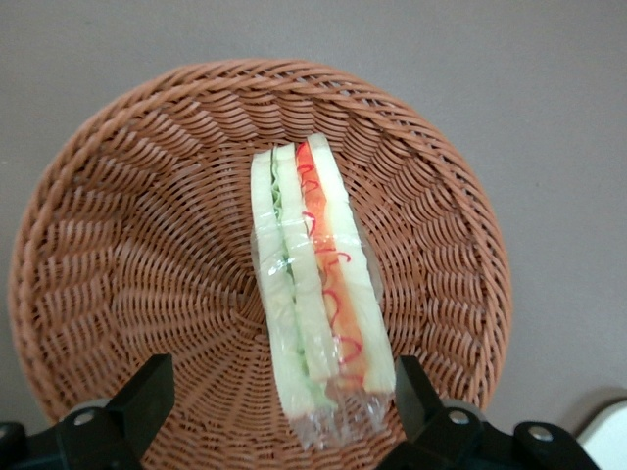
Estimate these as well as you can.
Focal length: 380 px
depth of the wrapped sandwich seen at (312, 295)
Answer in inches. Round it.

6 in.

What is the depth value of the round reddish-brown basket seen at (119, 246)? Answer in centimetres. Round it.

26 cm.

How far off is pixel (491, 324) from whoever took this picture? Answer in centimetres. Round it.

22 cm.

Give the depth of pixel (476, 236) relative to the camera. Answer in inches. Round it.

8 in.

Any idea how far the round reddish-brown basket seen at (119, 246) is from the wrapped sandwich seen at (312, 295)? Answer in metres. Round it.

0.16 m.

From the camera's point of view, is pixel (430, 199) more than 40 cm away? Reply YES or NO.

NO.

